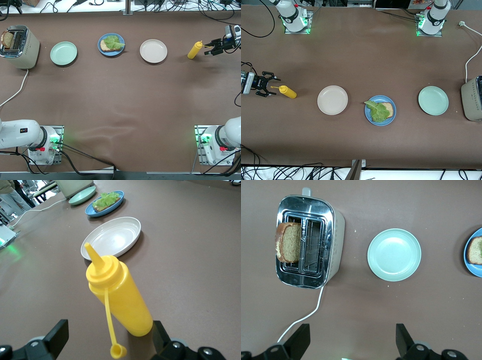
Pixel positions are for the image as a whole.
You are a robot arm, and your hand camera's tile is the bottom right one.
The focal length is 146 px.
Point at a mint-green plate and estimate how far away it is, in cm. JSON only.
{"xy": [394, 254], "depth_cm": 55.9}
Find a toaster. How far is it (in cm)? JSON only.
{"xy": [308, 241], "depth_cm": 40.2}
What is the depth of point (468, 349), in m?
0.644
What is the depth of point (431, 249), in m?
0.555
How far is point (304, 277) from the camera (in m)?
0.409
